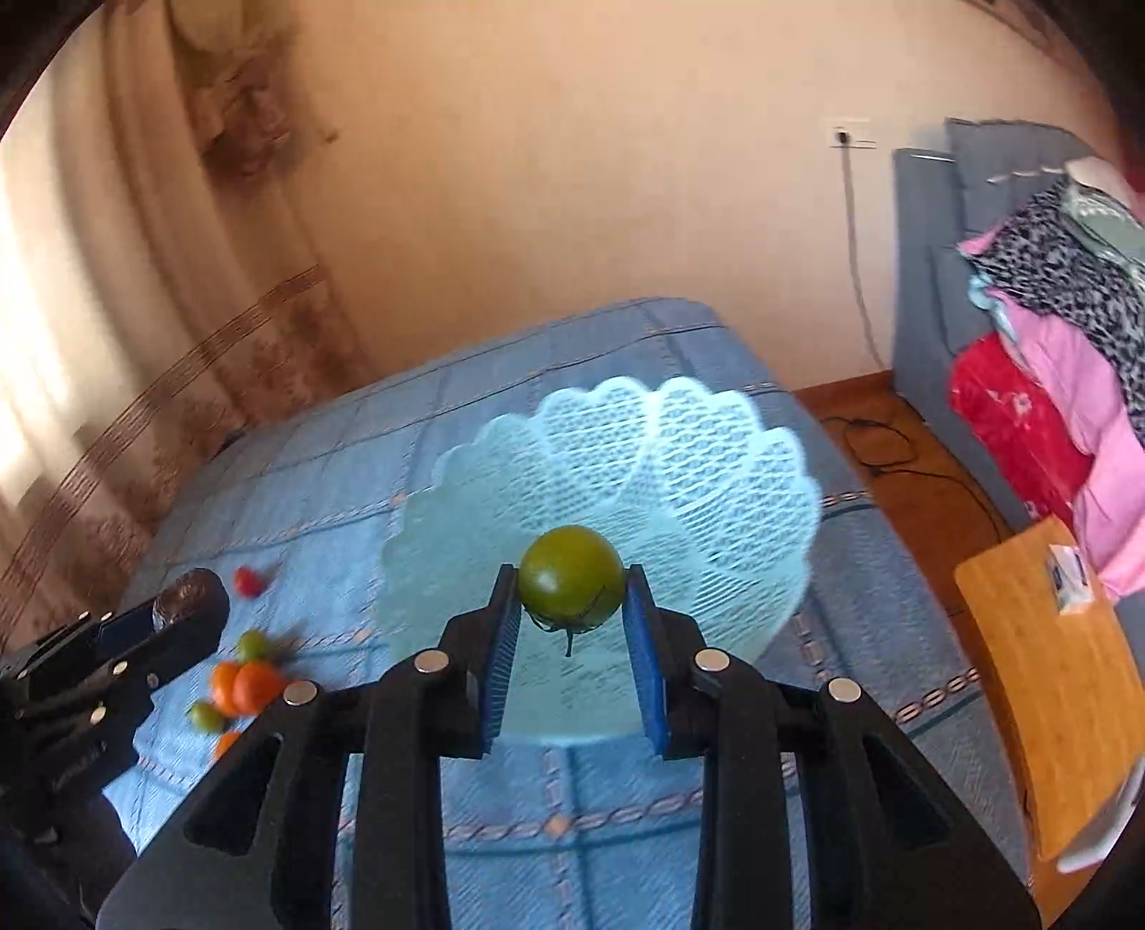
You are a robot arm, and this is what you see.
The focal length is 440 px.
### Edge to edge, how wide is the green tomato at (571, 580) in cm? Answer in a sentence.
Measured across, the green tomato at (571, 580) comes to 3.0 cm.

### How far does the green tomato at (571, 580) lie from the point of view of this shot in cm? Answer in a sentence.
The green tomato at (571, 580) sits 10.9 cm from the camera.

